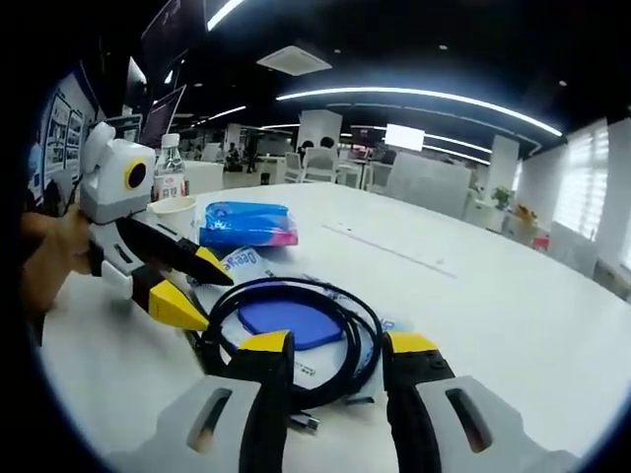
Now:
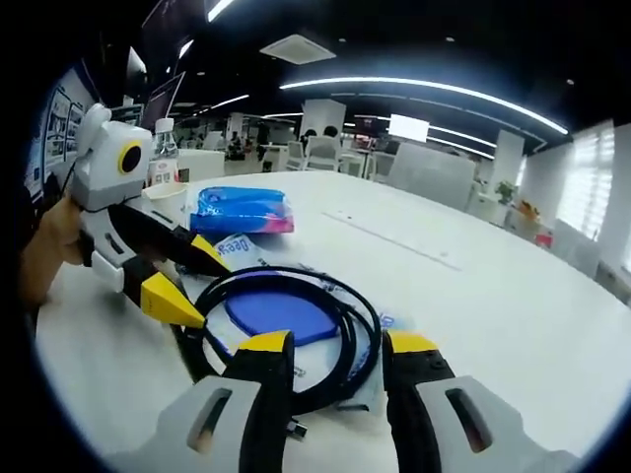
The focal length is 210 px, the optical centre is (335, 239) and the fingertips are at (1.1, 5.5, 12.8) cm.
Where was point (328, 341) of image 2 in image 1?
[335, 344]
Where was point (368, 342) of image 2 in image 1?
[371, 344]
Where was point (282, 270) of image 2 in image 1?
[288, 280]
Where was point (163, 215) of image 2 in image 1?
[168, 228]
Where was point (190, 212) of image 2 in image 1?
[199, 226]
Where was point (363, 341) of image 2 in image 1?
[367, 344]
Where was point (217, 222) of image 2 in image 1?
[226, 236]
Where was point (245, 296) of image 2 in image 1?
[254, 304]
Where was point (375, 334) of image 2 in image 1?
[377, 337]
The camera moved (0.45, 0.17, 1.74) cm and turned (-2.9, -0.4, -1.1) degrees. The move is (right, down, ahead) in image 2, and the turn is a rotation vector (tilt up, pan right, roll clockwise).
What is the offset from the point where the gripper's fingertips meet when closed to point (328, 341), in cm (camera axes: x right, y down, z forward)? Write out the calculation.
In image 1: (335, 344)
Lens distortion: too large to triangulate
Estimated depth ≈ 14.6 cm
Right of the camera ≈ -0.5 cm
Down from the camera ≈ 7.7 cm
From the fingertips = (right, down, depth) − fingertips = (-0.5, 7.7, 14.6) − (1.1, 5.5, 12.8) = (-1.6, 2.2, 1.8) cm
Is that point where the fingertips would close? no
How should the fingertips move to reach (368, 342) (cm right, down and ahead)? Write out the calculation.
In image 1: (371, 344)
Lens distortion: too large to triangulate
Estimated depth ≈ 14.2 cm
Right of the camera ≈ 2.4 cm
Down from the camera ≈ 7.7 cm
From the fingertips = (right, down, depth) − fingertips = (2.4, 7.7, 14.2) − (1.1, 5.5, 12.8) = (1.3, 2.2, 1.4) cm
Is that point where the fingertips would close? no
